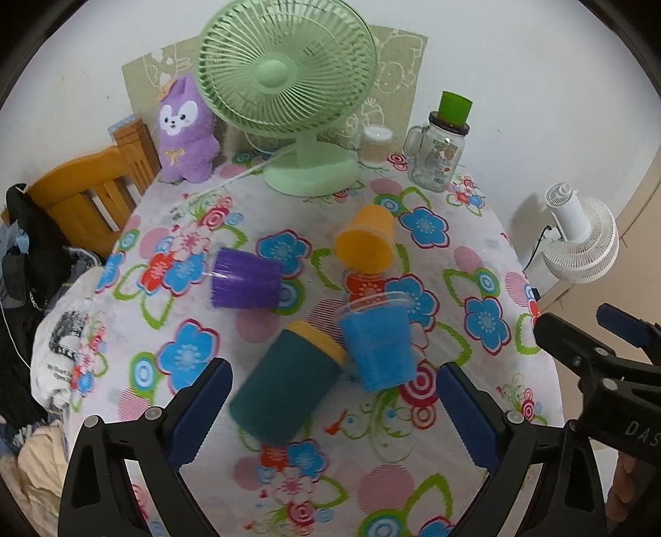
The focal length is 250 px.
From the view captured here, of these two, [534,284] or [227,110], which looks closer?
[227,110]

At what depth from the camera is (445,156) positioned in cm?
36.0

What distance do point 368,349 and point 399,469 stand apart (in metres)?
0.135

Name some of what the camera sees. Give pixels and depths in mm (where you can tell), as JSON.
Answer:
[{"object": "glass jar", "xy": [440, 154]}, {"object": "orange cup", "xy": [365, 241], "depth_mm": 277}, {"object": "blue cup", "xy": [378, 342], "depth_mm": 224}, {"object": "plush toy", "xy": [186, 132], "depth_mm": 332}, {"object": "purple cup", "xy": [245, 280], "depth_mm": 244}, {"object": "teal cup", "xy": [284, 381], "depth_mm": 197}]

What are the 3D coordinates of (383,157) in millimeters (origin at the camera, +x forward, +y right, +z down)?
(444, 100, -254)

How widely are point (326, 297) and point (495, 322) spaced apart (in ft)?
0.764

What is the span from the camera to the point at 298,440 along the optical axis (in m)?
0.216

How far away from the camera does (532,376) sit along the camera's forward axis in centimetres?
25.1

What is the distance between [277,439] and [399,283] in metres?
0.230

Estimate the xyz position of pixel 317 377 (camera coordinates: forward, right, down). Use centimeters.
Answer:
(20.5, -1.3, 7.6)

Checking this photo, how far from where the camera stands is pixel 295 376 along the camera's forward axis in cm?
20.0

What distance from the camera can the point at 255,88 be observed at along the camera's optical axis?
207mm

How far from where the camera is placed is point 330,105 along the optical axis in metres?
0.241

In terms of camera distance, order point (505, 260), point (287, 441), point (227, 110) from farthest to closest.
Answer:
point (505, 260) > point (227, 110) > point (287, 441)

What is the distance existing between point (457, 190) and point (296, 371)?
1.502 ft

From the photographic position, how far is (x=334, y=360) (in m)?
0.214

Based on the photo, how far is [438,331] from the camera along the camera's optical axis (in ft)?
0.932

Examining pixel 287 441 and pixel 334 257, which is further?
pixel 334 257
